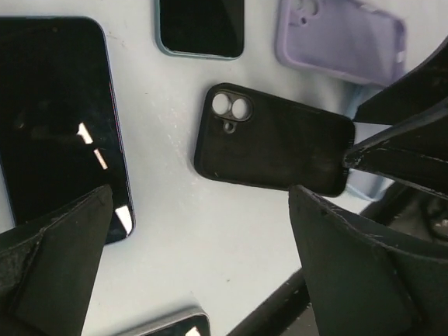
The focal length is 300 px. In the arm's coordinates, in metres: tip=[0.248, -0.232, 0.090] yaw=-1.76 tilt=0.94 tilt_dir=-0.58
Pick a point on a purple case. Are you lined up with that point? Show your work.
Purple case: at (333, 33)
Going straight down, the gripper lands at: (150, 173)
Offset right in the picture ≈ 0.171 m
Offset up in the picture ≈ 0.120 m
Picture right, in the arm's axes = (cos(yaw), sin(yaw)) = (cos(-1.76), sin(-1.76)) = (-0.188, -0.982)
Picture up, in the arm's axes = (-sin(yaw), cos(yaw)) = (0.982, -0.188)
Move = offset right × picture right + offset up × picture up = 0.171 × (-0.188, -0.982) + 0.120 × (0.982, -0.188) = (0.086, -0.190) m
Target = tip + move = (0.248, -0.232) + (0.086, -0.190) = (0.334, -0.422) m
Length of the move = √(0.086² + (-0.190)²) = 0.209 m
Lined up (within 0.02 m)? 0.209 ≥ 0.02, so no
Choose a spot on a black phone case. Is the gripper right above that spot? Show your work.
Black phone case: at (289, 143)
Going straight down, the gripper lands at: (150, 173)
Offset right in the picture ≈ 0.126 m
Offset up in the picture ≈ 0.019 m
Picture right, in the arm's axes = (cos(yaw), sin(yaw)) = (cos(-1.76), sin(-1.76)) = (-0.188, -0.982)
Picture up, in the arm's axes = (-sin(yaw), cos(yaw)) = (0.982, -0.188)
Move = offset right × picture right + offset up × picture up = 0.126 × (-0.188, -0.982) + 0.019 × (0.982, -0.188) = (-0.005, -0.127) m
Target = tip + move = (0.248, -0.232) + (-0.005, -0.127) = (0.243, -0.359) m
Length of the move = √((-0.005)² + (-0.127)²) = 0.127 m
Lined up (within 0.02 m)? 0.127 ≥ 0.02, so no
